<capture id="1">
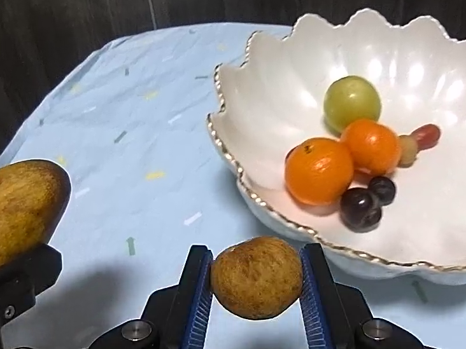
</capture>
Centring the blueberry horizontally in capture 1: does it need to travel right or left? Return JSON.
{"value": "left"}
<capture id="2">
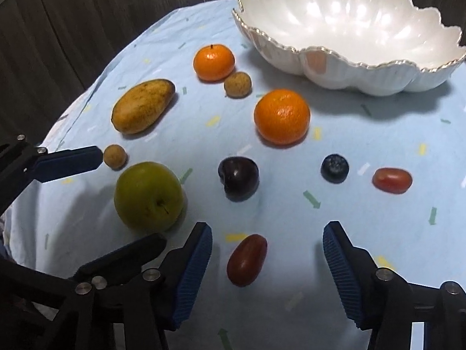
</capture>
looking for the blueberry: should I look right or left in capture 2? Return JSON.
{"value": "right"}
